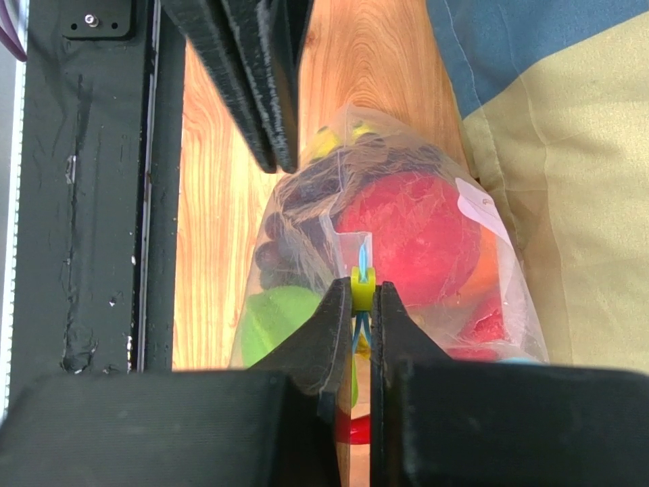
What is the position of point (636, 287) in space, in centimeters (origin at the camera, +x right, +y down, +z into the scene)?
(17.5, 2.4, 22.9)

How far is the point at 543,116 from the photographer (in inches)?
10.15

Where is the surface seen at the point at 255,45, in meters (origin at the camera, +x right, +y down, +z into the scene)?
(-0.014, -0.041, 0.092)

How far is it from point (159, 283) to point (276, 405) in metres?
0.41

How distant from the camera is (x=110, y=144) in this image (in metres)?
0.42

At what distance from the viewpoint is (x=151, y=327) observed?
0.42 metres

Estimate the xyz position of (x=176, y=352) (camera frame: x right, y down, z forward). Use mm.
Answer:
(-132, 98, 403)

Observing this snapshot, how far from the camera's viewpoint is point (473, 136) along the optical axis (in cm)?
32.7

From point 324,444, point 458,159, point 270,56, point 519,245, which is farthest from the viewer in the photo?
point 458,159

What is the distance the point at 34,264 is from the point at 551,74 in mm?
460

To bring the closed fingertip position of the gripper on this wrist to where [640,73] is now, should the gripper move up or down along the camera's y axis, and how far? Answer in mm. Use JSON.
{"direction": "up", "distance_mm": 107}

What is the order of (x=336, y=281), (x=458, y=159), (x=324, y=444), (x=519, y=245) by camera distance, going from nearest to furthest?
(x=324, y=444) → (x=336, y=281) → (x=519, y=245) → (x=458, y=159)

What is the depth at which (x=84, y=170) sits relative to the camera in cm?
42.3

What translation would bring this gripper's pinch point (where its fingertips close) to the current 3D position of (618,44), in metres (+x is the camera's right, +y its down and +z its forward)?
(0.147, -0.124, 0.071)

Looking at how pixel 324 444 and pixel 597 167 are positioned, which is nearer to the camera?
pixel 324 444

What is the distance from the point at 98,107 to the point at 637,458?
18.85 inches

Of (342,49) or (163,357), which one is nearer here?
(342,49)

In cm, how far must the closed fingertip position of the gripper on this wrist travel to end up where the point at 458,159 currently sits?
25.3

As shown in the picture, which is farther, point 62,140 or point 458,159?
point 62,140

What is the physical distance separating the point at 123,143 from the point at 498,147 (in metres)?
0.33

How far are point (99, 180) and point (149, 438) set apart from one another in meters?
0.44

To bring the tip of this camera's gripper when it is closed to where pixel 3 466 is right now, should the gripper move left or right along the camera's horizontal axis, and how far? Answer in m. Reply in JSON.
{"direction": "left", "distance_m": 0.034}

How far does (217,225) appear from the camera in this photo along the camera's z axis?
0.40m

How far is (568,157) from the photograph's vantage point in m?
0.25

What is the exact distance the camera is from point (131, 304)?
41.3cm

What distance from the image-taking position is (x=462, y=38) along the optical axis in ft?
1.01

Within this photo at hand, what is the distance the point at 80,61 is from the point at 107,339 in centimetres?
26.1
